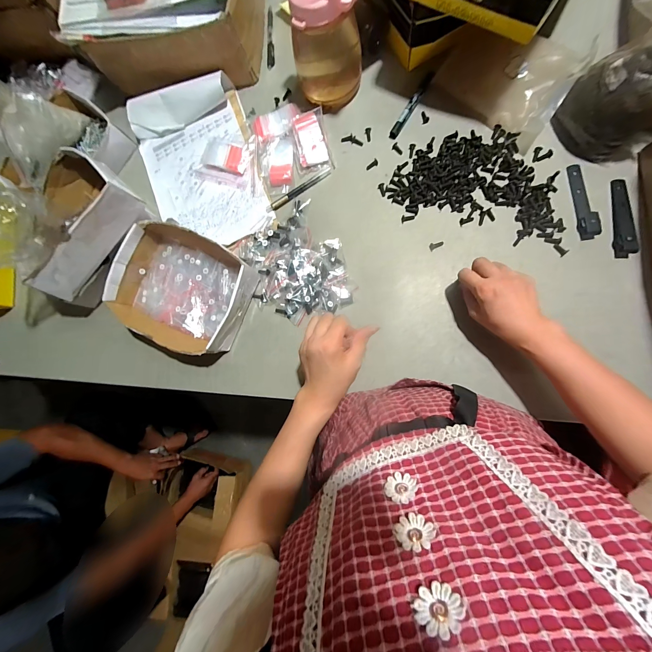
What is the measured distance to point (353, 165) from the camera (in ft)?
1.732

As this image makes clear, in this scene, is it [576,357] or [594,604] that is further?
[576,357]

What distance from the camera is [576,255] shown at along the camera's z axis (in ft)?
1.500

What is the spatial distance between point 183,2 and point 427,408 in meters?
0.746

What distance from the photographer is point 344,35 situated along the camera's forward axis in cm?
46.0

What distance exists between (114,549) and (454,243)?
1.582 metres

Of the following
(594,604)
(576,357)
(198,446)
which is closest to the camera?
(594,604)

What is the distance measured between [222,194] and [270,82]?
25.0 centimetres

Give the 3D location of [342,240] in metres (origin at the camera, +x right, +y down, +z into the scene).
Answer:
(0.030, -0.155, 0.517)

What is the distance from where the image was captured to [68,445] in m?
0.990

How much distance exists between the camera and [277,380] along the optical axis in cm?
49.5

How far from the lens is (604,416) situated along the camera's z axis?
329 millimetres

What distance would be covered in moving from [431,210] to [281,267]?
280mm

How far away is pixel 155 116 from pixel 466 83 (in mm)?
578

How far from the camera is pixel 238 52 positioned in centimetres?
51.6

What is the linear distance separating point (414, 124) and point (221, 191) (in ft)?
1.239

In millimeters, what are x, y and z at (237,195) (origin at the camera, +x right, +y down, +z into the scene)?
(-170, -251, 549)

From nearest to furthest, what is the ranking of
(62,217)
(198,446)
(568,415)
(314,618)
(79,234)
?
(314,618), (568,415), (79,234), (62,217), (198,446)

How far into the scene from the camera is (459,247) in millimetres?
484

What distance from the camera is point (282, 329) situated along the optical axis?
0.515m

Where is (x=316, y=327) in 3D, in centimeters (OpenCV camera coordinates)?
(-1.3, 0.2, 39.8)

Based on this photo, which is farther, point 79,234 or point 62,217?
point 62,217

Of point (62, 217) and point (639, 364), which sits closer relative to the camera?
point (639, 364)
